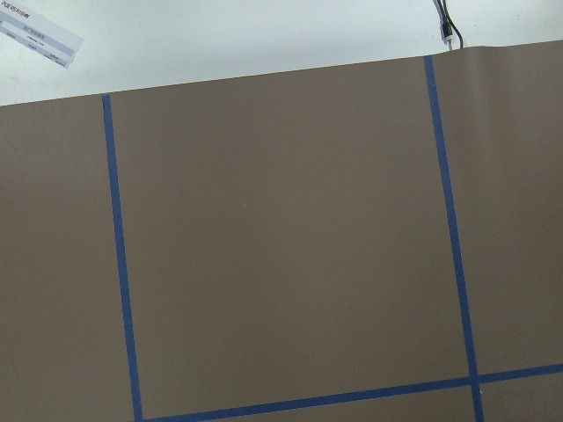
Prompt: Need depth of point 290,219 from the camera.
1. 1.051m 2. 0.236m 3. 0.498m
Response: 3. 0.498m

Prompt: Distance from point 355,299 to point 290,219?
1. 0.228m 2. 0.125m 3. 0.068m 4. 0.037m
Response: 2. 0.125m

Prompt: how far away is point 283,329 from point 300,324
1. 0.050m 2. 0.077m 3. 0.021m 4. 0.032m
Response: 3. 0.021m

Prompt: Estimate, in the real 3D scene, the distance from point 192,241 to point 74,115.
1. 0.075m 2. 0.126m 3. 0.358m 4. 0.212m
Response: 4. 0.212m

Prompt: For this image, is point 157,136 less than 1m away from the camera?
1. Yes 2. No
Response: 1. Yes

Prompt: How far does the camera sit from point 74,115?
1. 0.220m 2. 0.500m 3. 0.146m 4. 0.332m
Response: 2. 0.500m

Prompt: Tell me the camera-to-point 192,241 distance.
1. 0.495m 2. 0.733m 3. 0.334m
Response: 1. 0.495m

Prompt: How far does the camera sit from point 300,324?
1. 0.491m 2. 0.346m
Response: 1. 0.491m

